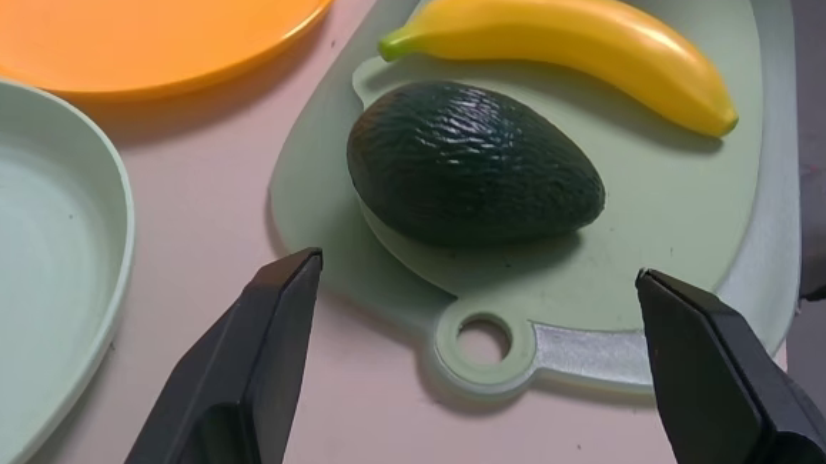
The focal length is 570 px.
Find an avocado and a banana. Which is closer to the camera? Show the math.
Avocado: at (454, 162), depth ≈ 17.3 cm
Banana: at (594, 33), depth ≈ 25.3 cm
Comparison: 17.3 < 25.3
Closer to the camera: avocado
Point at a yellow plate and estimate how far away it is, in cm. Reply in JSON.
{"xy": [114, 0], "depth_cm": 30.1}
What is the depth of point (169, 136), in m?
0.253
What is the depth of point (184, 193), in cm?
23.6
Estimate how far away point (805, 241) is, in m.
0.440
